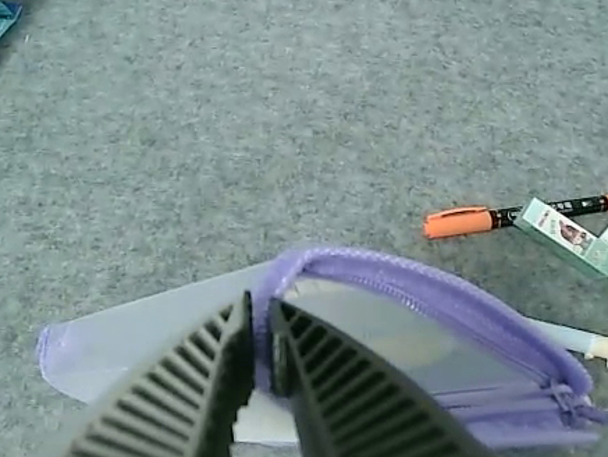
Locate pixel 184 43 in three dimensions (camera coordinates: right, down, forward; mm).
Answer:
(-65, -100, 337)

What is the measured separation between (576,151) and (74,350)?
10.63 inches

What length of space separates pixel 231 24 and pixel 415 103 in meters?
0.109

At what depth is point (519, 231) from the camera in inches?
12.59

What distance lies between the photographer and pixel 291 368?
116 mm

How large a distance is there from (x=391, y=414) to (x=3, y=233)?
0.256m

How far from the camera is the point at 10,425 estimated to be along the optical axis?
0.274 meters

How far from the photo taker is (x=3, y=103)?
12.59 inches

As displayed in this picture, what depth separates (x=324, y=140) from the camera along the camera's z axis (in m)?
0.331

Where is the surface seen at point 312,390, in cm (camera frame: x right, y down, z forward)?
(0.1, 2.7, 10.5)

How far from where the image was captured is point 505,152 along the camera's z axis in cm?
33.9

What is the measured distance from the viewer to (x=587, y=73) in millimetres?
355

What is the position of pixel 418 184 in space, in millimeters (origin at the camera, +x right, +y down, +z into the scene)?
(59, -23, 330)

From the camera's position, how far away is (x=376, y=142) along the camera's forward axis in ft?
1.093

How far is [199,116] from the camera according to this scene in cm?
32.7

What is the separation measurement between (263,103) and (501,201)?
135mm

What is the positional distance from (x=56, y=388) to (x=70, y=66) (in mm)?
166
